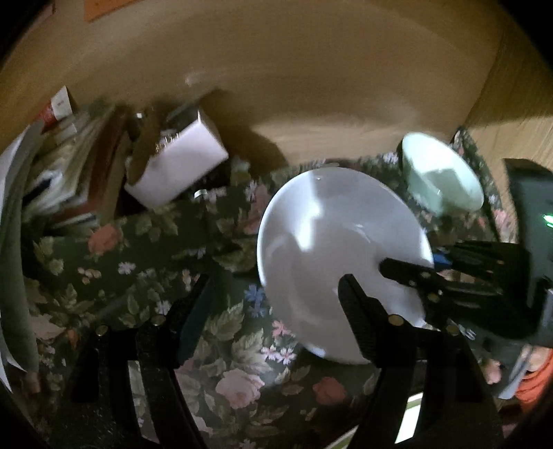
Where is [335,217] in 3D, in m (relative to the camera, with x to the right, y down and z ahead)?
(0.049, -0.004, 0.170)

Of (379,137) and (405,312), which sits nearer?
(405,312)

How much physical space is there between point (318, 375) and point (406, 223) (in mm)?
142

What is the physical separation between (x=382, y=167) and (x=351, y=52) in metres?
0.164

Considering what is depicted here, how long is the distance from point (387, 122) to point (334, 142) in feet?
0.275

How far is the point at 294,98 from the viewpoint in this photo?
0.589 ft

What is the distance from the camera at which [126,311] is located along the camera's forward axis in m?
0.138

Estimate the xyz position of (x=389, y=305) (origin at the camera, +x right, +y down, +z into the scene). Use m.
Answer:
(0.086, 0.063, 0.135)

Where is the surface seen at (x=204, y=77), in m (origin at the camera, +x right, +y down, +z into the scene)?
(-0.059, -0.120, 0.137)

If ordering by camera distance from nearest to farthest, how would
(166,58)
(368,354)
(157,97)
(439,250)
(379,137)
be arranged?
(368,354)
(166,58)
(157,97)
(439,250)
(379,137)

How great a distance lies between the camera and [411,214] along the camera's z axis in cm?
15.3

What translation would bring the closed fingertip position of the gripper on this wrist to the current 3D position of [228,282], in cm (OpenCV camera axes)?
(-3.8, 1.3, 3.2)

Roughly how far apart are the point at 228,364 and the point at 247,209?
0.395ft

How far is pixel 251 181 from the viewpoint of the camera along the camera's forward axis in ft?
0.508

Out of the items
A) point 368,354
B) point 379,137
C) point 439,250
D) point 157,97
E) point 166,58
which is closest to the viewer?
point 368,354

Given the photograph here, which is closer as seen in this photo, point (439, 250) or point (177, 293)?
point (177, 293)

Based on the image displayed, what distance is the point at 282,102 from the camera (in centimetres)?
18.0

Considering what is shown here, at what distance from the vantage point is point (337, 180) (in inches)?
6.30

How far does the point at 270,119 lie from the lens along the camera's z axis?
19.4 cm

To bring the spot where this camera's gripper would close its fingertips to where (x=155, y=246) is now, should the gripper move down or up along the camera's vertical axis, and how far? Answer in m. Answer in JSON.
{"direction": "up", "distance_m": 0.020}

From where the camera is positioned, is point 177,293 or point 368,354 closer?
point 368,354

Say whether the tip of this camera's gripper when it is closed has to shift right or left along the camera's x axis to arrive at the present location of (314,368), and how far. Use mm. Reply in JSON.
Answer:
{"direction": "right", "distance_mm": 29}

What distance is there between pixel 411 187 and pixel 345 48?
182 millimetres

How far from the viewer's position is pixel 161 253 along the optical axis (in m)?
0.117

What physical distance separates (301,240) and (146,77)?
184mm

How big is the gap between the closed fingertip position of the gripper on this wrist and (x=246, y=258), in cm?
5.1

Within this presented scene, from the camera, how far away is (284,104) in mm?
182
